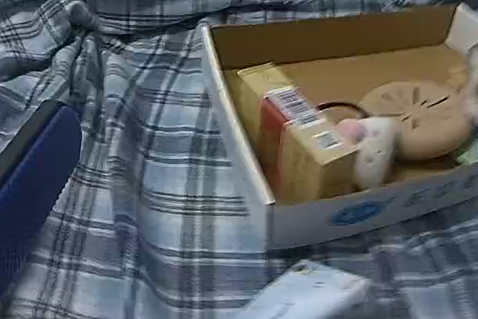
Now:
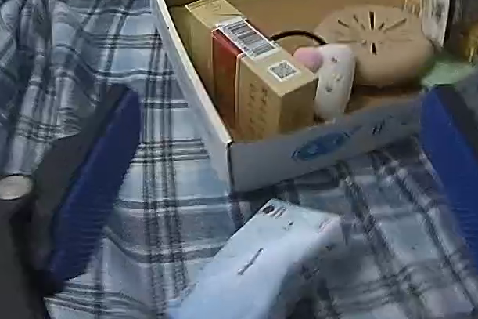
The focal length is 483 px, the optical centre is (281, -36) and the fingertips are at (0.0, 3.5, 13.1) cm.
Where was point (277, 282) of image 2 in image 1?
out of view
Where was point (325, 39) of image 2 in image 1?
[369, 112]
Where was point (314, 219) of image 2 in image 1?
[343, 279]
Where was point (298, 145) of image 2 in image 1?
[335, 211]
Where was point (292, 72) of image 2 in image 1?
[335, 143]
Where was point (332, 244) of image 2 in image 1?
[358, 304]
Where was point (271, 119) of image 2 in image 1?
[311, 185]
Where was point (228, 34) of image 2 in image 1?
[277, 102]
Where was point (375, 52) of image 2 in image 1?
[416, 127]
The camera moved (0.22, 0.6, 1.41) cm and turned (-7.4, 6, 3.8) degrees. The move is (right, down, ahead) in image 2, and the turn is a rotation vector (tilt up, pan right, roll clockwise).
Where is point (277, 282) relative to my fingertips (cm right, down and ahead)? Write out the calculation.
In image 1: out of view, so can't triangulate
Depth by eye ≈ 14.6 cm
Right of the camera ≈ -0.1 cm
Down from the camera ≈ 11.4 cm
From the fingertips = (right, down, depth) - fingertips = (-0.1, 11.4, 14.6) - (0.0, 3.5, 13.1) = (-0.1, 7.9, 1.5) cm
Would closing now pinch that exact spot? no
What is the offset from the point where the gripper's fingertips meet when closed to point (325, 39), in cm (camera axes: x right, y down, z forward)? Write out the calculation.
In image 1: (369, 112)
Lens distortion: small
Corrected for the turn = (369, 112) rotated by (7.4, -6, -3.8) degrees = (323, 40)
Disparity in x = 323 - 325 = -2 px, too small to triangulate
Depth by eye ≈ 30.9 cm
Right of the camera = (x - centre x) · depth / focal length = (325 - 281) · 30.9 / 483 = 2.8 cm
Down from the camera = (y - centre y) · depth / focal length = (39 - (-36)) · 30.9 / 483 = 4.8 cm
From the fingertips = (right, down, depth) - fingertips = (2.8, 4.8, 30.9) - (0.0, 3.5, 13.1) = (2.8, 1.3, 17.8) cm
Would closing now pinch that exact spot? no
